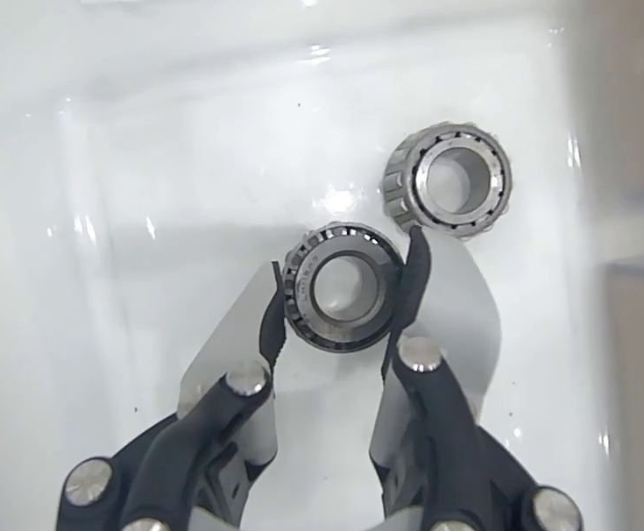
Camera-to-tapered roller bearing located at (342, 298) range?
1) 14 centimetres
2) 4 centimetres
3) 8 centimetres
1
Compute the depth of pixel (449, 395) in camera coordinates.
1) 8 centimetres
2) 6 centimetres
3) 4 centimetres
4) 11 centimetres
1
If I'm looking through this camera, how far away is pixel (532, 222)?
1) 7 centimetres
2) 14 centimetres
2
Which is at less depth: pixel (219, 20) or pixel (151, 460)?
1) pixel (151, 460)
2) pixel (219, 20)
1
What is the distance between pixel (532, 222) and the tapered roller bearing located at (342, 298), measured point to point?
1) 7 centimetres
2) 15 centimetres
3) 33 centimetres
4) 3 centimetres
1
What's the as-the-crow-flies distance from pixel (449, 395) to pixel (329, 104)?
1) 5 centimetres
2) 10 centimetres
2
